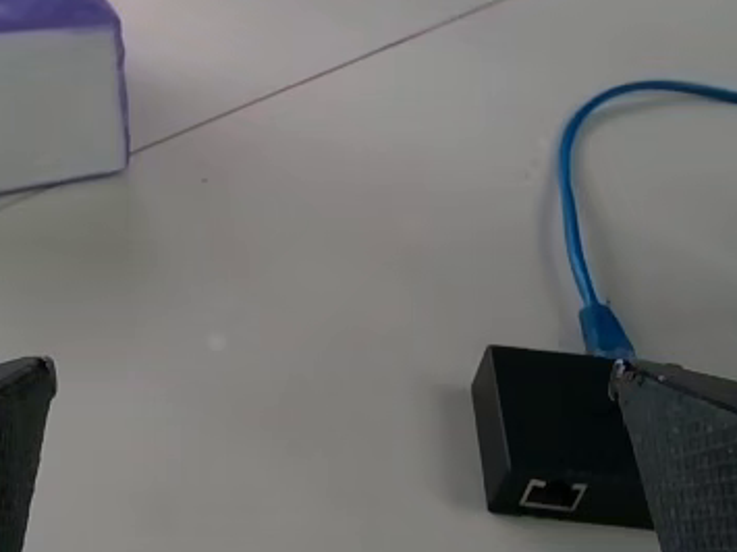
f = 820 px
camera to the point at (x=17, y=152) distance pls
Measure in mm. No need to be exact.
=> 242
Is it more than 100 mm from the camera to the point at (x=725, y=418)?
=> nope
What depth would a depth sensor at the camera report for the point at (x=119, y=256), in mm? No need to be exact.
=> 240
Looking at this photo, what's the depth of the point at (x=459, y=467), in mm? No need to be exact.
=> 198
Give me the depth of the point at (x=341, y=482). Measure in mm. No need to be exact.
=> 188
The point at (x=308, y=455) nearer to the lens than the point at (x=48, y=395)?
=> nope
Between the point at (x=725, y=418) and the point at (x=119, y=256), what's the distance, in mm? No need to be exact.
=> 192
